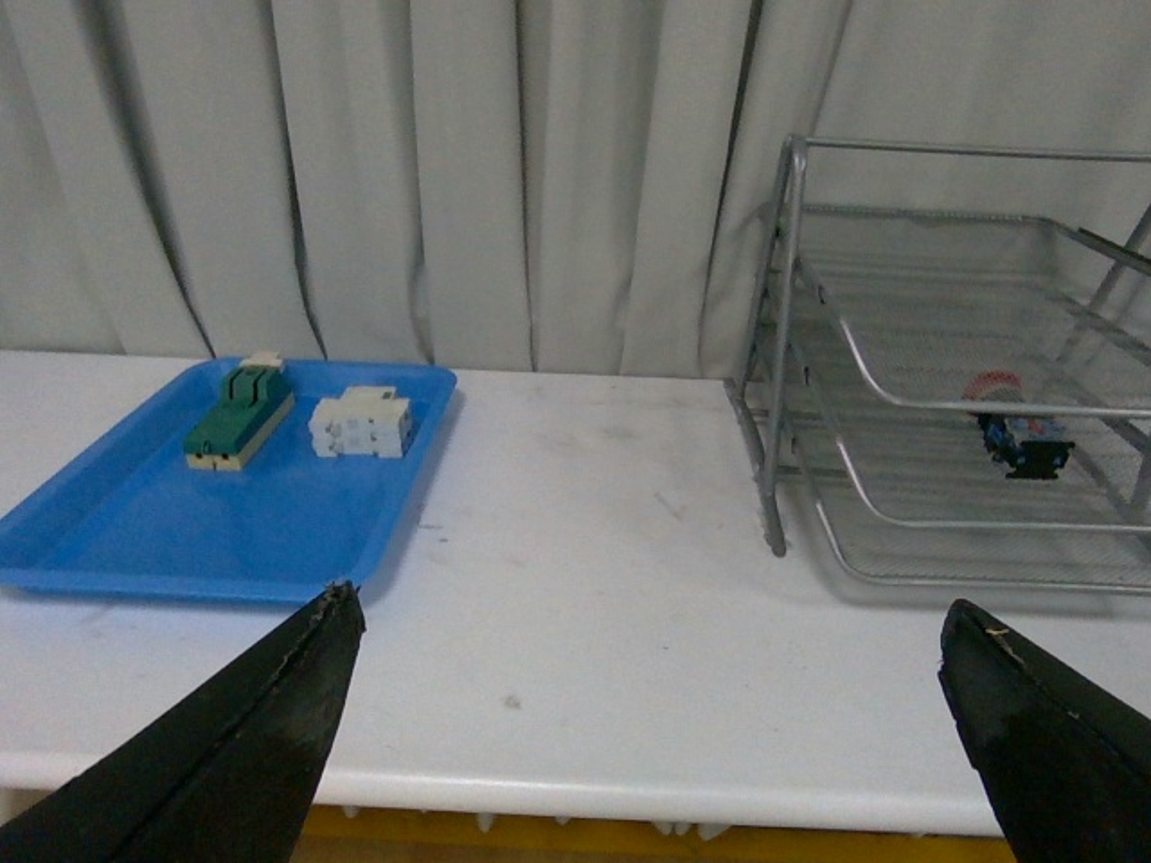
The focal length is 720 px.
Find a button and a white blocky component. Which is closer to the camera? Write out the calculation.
Button: at (1020, 437), depth: about 50.5 cm
White blocky component: at (364, 425), depth: about 58.2 cm
Depths: 50.5 < 58.2
Answer: button
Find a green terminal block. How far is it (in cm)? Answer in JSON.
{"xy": [240, 418], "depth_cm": 59.7}
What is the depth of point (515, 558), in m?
0.51
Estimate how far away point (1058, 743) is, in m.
0.08
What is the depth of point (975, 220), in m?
0.65
